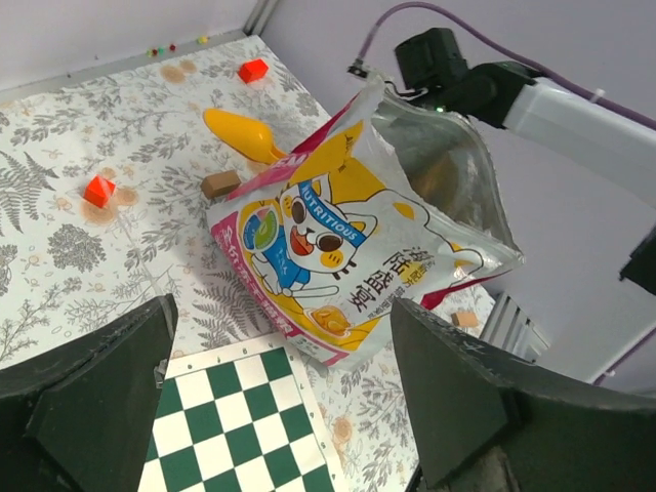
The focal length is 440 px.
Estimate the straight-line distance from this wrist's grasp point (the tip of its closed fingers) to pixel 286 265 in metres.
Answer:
0.314

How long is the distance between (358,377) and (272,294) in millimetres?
206

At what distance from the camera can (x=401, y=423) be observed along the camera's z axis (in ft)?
2.037

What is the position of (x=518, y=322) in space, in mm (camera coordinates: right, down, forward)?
(370, 150, 895)

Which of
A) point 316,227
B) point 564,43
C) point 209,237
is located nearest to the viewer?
point 316,227

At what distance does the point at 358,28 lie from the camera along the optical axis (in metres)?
0.800

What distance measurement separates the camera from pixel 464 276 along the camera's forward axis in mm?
450

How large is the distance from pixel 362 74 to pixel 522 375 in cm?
59.9

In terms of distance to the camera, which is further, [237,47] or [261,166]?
[237,47]

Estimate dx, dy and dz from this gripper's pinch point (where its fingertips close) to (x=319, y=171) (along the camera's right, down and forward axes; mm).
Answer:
(7, -89, 262)

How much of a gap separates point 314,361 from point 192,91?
46.3 cm

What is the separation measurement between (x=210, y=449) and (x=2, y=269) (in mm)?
289

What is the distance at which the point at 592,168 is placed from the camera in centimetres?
46.4

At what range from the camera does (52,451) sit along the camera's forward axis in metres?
0.069

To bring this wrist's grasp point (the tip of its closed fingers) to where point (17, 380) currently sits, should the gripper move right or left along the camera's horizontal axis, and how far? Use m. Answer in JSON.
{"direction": "left", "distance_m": 0.038}

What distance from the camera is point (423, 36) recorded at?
53.3 centimetres

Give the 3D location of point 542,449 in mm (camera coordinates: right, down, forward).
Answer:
(30, 29, 64)

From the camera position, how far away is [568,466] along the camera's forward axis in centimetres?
6.0

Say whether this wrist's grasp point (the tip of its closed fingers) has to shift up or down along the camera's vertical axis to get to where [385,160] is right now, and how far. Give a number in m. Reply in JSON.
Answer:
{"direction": "up", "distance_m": 0.089}

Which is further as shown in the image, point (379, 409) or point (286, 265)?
point (379, 409)

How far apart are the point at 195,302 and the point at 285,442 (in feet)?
0.648

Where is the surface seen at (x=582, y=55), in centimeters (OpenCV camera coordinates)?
(36.5, -27.4, 66.8)

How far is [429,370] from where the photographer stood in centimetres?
11.2

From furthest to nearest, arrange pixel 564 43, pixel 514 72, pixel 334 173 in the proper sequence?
pixel 564 43 → pixel 514 72 → pixel 334 173

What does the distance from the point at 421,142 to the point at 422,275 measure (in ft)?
0.497

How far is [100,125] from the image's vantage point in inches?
22.47
